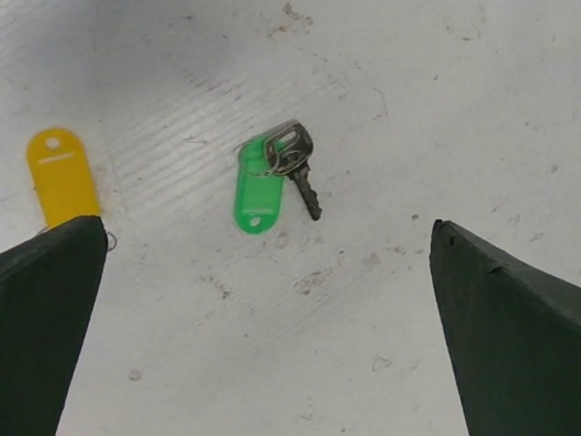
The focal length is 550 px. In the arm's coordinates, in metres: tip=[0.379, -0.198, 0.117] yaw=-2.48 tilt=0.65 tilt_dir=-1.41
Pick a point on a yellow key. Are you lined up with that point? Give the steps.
Yellow key: pixel (64, 185)
Going straight down, the gripper lands at: (194, 132)
Offset right in the picture ≈ -0.056 m
Offset up in the picture ≈ -0.017 m
Picture right, in the arm's axes = (cos(yaw), sin(yaw)) = (cos(-2.48), sin(-2.48)) = (-0.789, -0.614)
Picture up, in the arm's axes = (-sin(yaw), cos(yaw)) = (0.614, -0.789)
Move = offset right × picture right + offset up × picture up = -0.056 × (-0.789, -0.614) + (-0.017) × (0.614, -0.789) = (0.034, 0.048) m
New position = tip + move = (0.379, -0.198) + (0.034, 0.048) = (0.413, -0.150) m
Length of the move = √(0.034² + 0.048²) = 0.059 m
Lined up (within 0.02 m)? 0.059 ≥ 0.02, so no
